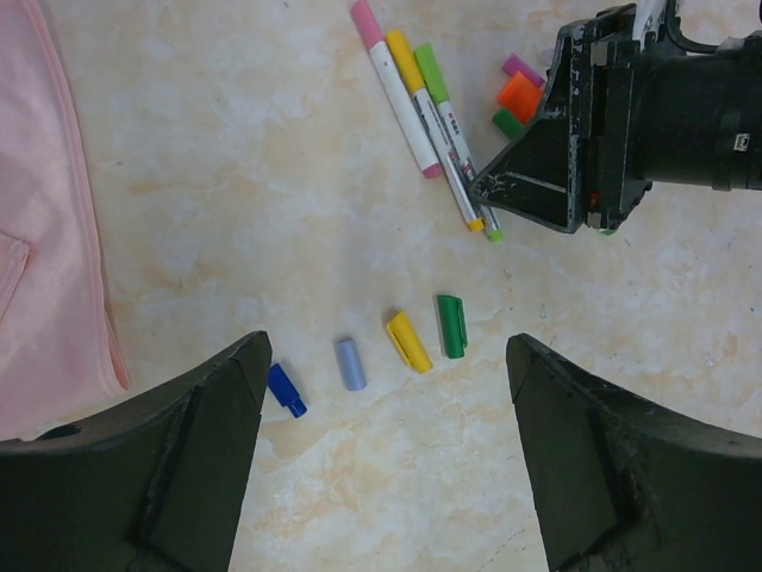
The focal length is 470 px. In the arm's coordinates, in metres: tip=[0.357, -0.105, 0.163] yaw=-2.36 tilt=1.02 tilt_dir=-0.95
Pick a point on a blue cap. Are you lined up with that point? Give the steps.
Blue cap: pixel (348, 354)
Where the gripper would land if it went straight down: (338, 346)
Gap right in the image ≈ 0.006 m
Gap up in the image ≈ -0.005 m
Image right, in the arm's axes = (cos(yaw), sin(yaw)) = (cos(-2.36), sin(-2.36)) = (-0.710, -0.704)
Image up, in the arm's axes = (-sin(yaw), cos(yaw)) = (0.704, -0.710)
Move = gap right * image right + gap up * image up = 0.006 * (-0.710, -0.704) + (-0.005) * (0.704, -0.710) = (-0.008, -0.001) m
New position = tip + move = (0.357, -0.105) + (-0.008, -0.001) = (0.349, -0.106) m
Distance to move = sqrt((-0.008)^2 + (-0.001)^2) = 0.008 m
Lined up (within 0.02 m)? 0.008 < 0.02, so yes
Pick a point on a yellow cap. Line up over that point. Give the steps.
Yellow cap: pixel (403, 334)
Where the gripper would land if it went straight down: (338, 346)
Gap right in the image ≈ 0.041 m
Gap up in the image ≈ 0.007 m
Image right, in the arm's axes = (cos(yaw), sin(yaw)) = (cos(-2.36), sin(-2.36)) = (-0.710, -0.704)
Image up, in the arm's axes = (-sin(yaw), cos(yaw)) = (0.704, -0.710)
Move = gap right * image right + gap up * image up = 0.041 * (-0.710, -0.704) + 0.007 * (0.704, -0.710) = (-0.024, -0.034) m
New position = tip + move = (0.357, -0.105) + (-0.024, -0.034) = (0.333, -0.139) m
Distance to move = sqrt((-0.024)^2 + (-0.034)^2) = 0.042 m
Lined up before moving (within 0.02 m)? 0.042 >= 0.02, so no
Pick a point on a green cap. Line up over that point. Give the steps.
Green cap: pixel (424, 53)
Where the gripper would land if it went straight down: (338, 346)
Gap right in the image ≈ 0.054 m
Gap up in the image ≈ 0.193 m
Image right, in the arm's axes = (cos(yaw), sin(yaw)) = (cos(-2.36), sin(-2.36)) = (-0.710, -0.704)
Image up, in the arm's axes = (-sin(yaw), cos(yaw)) = (0.704, -0.710)
Move = gap right * image right + gap up * image up = 0.054 * (-0.710, -0.704) + 0.193 * (0.704, -0.710) = (0.098, -0.175) m
New position = tip + move = (0.357, -0.105) + (0.098, -0.175) = (0.455, -0.280) m
Distance to move = sqrt(0.098^2 + (-0.175)^2) = 0.201 m
Lined up before moving (within 0.02 m)? 0.201 >= 0.02, so no
